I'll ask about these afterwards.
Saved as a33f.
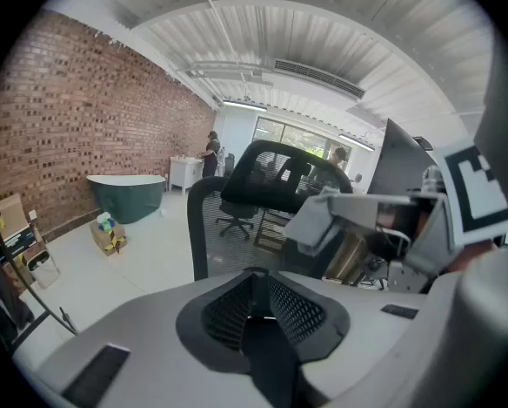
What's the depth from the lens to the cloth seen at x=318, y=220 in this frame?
0.5 feet
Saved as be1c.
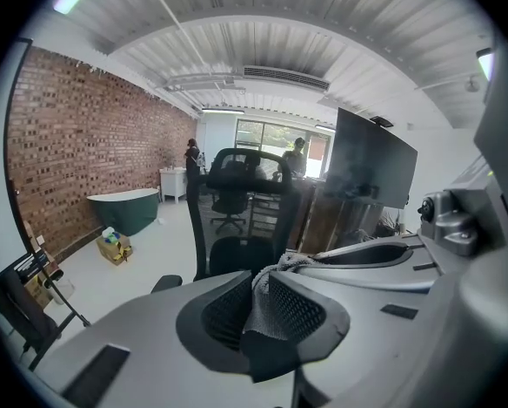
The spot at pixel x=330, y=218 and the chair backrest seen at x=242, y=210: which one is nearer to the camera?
The chair backrest seen at x=242, y=210
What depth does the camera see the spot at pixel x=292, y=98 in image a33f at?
8.4 feet
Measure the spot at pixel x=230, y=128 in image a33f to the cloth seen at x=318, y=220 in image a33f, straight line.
14.9 feet
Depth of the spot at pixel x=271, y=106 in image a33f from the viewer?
11.0 feet
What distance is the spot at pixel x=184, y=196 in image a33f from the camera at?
9.1 feet
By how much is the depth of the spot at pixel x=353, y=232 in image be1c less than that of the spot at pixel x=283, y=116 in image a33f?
7.7 feet
